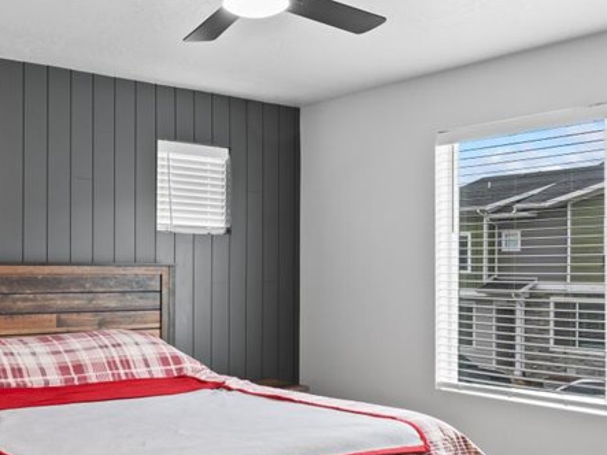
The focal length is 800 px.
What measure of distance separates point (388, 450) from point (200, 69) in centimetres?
266

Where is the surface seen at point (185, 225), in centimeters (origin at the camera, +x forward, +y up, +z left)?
(509, 1, 77)

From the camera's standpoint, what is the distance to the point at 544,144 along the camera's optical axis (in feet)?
14.8

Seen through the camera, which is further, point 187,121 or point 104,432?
point 187,121

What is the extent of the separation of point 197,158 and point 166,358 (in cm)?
149

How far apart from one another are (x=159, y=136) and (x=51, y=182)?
844 millimetres

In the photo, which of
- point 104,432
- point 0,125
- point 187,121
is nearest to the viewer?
point 104,432

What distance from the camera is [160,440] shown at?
2632 mm

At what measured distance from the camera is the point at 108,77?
474 centimetres

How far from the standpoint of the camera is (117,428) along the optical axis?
283 centimetres

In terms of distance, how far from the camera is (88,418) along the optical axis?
2997mm

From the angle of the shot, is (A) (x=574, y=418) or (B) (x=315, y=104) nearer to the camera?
(A) (x=574, y=418)

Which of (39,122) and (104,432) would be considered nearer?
(104,432)

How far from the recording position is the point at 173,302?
492 cm

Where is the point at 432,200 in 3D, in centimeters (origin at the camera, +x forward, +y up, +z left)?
(492, 14, -72)

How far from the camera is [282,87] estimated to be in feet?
17.0

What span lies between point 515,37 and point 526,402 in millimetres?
1885

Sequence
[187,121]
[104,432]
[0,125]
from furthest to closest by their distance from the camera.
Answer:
[187,121], [0,125], [104,432]

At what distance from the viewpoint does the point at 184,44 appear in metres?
4.15

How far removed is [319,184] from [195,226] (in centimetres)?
98

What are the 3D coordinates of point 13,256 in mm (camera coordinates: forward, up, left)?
(4228, -162, 1615)

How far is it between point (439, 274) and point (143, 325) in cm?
177

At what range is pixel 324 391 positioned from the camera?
547 cm
